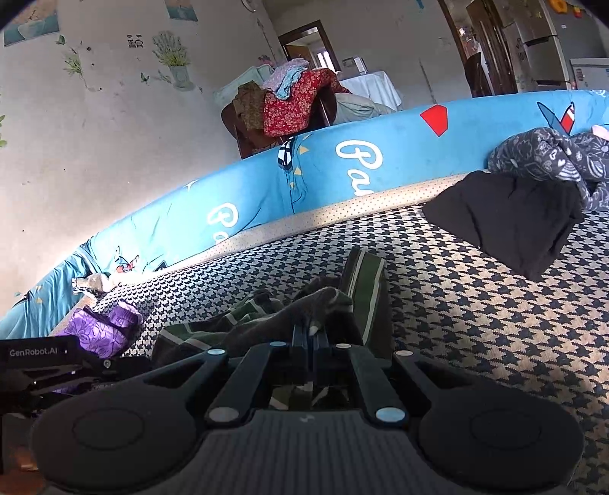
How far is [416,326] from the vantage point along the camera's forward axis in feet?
0.890

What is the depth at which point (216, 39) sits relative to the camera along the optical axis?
152.7cm

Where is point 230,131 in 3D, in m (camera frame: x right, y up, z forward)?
(-0.467, 0.815, 1.563)

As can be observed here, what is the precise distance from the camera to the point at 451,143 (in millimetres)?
454

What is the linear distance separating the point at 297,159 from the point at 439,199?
0.934ft

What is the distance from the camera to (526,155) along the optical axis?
28.2 cm

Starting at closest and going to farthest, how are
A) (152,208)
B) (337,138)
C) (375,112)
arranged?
(337,138) → (152,208) → (375,112)

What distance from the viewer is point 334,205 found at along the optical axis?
1.730ft

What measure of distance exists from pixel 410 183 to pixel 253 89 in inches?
48.20

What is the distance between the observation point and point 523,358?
0.590 feet

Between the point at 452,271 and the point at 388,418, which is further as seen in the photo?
the point at 452,271

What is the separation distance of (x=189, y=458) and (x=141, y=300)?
25.10 inches

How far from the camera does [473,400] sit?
2.18 inches

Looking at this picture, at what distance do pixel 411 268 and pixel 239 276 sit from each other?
0.294 m

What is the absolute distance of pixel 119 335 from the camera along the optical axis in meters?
0.409

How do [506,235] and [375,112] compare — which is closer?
[506,235]

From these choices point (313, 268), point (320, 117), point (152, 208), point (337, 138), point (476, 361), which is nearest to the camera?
point (476, 361)

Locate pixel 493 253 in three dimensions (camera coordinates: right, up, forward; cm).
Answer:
(23.0, 1.4, 29.3)

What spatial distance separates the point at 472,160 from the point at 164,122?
53.23 inches

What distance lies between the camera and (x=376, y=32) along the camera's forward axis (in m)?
2.835

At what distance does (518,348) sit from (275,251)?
1.387 ft

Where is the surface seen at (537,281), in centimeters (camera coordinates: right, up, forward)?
(25.6, -1.9, 23.7)

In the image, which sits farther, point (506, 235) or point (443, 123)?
point (443, 123)
